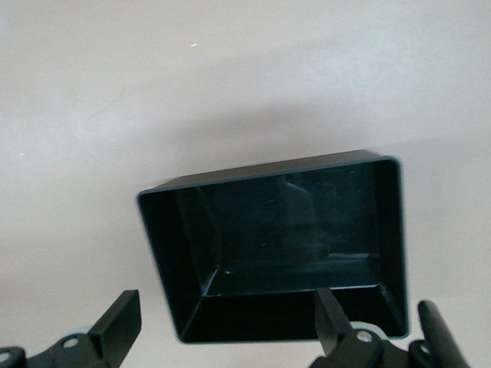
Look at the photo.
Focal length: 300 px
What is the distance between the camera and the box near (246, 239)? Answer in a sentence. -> The distance between the lens and the box near (246, 239) is 466 mm.
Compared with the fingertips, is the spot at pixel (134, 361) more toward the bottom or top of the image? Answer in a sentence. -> The spot at pixel (134, 361) is closer to the bottom edge than the fingertips.
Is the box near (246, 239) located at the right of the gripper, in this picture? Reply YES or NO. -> YES.
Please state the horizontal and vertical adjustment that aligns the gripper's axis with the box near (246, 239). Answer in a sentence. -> It's 12 mm right and 60 mm down in the gripper's frame.
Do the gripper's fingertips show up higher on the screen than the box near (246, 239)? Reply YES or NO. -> NO.
